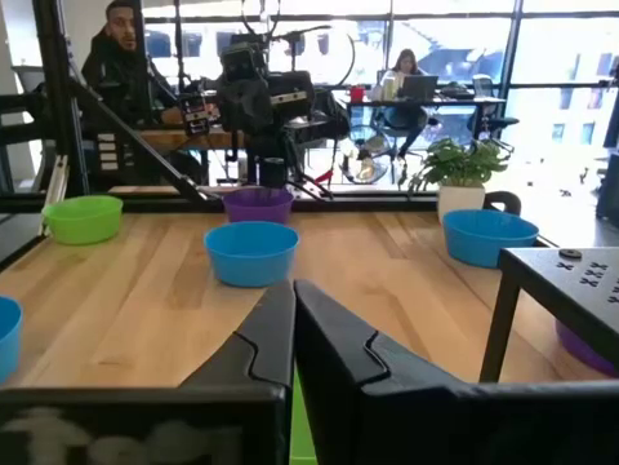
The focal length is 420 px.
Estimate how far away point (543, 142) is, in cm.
405.6
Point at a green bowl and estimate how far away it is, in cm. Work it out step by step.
Position in the image: (80, 218)
Endpoints: (48, 224), (121, 216)
Size in the image = √((121 - 48)² + (224 - 216)²) = 73 px
True size ≈ 10.5 cm
Depth = focal length × true size / size in the image = 420 × 10.5 / 73 = 60.4 cm
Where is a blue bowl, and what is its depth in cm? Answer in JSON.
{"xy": [250, 246], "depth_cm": 58.3}
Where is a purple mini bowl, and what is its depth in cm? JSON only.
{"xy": [250, 208], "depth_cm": 64.3}
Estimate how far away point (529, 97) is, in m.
3.98
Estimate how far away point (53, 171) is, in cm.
72.4
